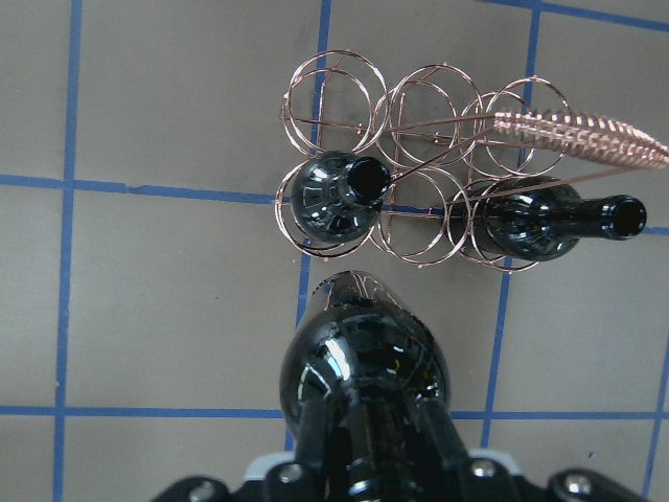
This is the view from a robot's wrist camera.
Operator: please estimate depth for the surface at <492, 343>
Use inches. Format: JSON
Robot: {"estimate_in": 22.9}
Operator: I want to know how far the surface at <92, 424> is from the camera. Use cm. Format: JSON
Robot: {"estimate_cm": 51.6}
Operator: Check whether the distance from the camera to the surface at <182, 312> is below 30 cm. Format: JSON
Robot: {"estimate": false}
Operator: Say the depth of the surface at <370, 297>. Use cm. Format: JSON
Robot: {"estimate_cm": 22.6}
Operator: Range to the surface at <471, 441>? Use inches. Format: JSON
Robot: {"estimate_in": 23.3}
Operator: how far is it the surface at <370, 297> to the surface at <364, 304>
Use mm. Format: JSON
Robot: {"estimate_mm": 19}
